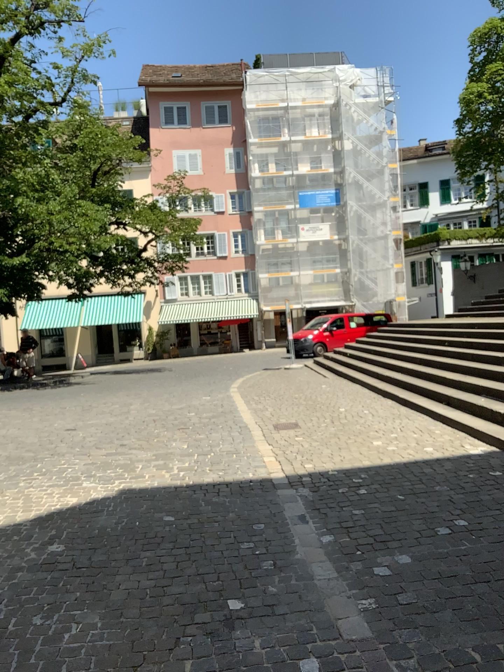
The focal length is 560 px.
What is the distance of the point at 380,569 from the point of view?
3223 millimetres

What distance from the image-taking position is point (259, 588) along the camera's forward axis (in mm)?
3117

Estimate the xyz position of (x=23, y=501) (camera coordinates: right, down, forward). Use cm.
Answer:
(-194, 142, 478)

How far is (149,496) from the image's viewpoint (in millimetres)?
4809

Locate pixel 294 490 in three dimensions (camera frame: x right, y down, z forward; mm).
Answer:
(345, 1322, 4758)

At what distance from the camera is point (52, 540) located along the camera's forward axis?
390 cm

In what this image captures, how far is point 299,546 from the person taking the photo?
364 cm

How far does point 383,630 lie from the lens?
262 cm

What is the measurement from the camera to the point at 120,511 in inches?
175

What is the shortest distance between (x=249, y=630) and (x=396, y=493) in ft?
6.97

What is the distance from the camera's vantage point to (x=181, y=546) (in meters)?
3.75

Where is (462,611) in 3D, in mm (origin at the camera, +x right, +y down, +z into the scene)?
(1003, 1333, 2711)

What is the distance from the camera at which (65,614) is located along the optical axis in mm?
2934

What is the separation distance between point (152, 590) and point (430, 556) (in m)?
1.62
